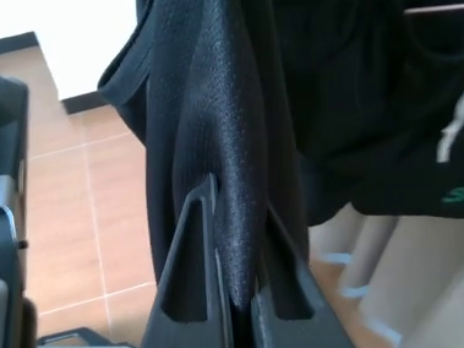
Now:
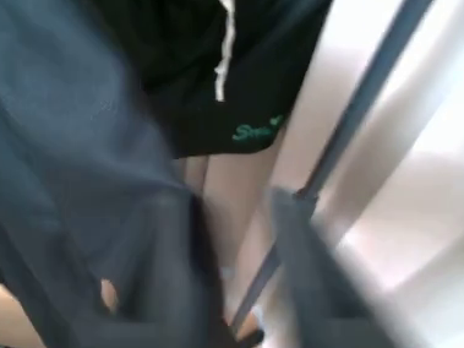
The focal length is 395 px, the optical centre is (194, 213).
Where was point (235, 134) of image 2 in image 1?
[447, 196]
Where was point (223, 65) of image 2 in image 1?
[454, 125]
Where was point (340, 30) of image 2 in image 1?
out of view
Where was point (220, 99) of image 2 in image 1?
[442, 160]
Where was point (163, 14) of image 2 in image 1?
[395, 73]
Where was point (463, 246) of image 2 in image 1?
out of view
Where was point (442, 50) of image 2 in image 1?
out of view
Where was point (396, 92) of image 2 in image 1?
out of view
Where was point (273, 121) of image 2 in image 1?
out of view
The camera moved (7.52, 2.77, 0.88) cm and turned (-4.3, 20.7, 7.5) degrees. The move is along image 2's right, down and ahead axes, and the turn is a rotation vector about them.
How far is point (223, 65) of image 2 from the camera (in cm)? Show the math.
In image 1: (454, 125)
Lens distortion: too large to triangulate
Depth by eye ≈ 54.1 cm
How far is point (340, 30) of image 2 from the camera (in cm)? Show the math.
In image 1: out of view, so can't triangulate
Depth by eye ≈ 52.2 cm
